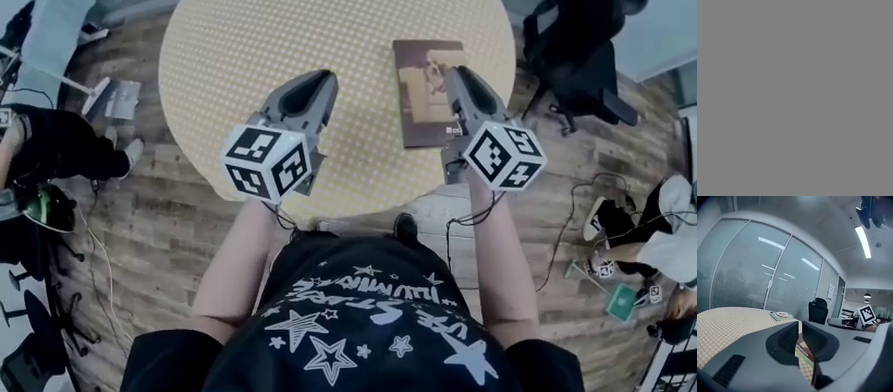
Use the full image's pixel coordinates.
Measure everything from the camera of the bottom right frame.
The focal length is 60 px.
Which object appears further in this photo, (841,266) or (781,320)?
(841,266)

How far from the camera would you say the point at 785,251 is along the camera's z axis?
99.2 centimetres

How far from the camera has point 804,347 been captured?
240 millimetres

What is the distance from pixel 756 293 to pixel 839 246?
3.078 metres

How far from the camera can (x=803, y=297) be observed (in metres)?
1.254

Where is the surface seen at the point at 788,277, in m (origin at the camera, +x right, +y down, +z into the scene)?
(-0.129, -0.316, 1.070)

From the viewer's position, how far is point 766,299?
92.1cm

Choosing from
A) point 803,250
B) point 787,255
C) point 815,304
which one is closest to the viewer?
point 815,304

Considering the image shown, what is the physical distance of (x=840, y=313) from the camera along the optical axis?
2287 mm

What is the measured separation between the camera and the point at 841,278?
210.4cm

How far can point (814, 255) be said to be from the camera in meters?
1.299

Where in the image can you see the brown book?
(803, 351)

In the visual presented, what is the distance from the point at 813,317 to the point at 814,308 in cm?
19.8

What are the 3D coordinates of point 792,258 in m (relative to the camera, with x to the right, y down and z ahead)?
(-0.058, -0.729, 1.066)

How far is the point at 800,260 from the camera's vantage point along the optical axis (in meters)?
1.151

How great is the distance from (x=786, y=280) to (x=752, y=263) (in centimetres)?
65.9

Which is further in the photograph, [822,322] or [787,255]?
[787,255]

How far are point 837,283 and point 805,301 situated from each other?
163.7 cm
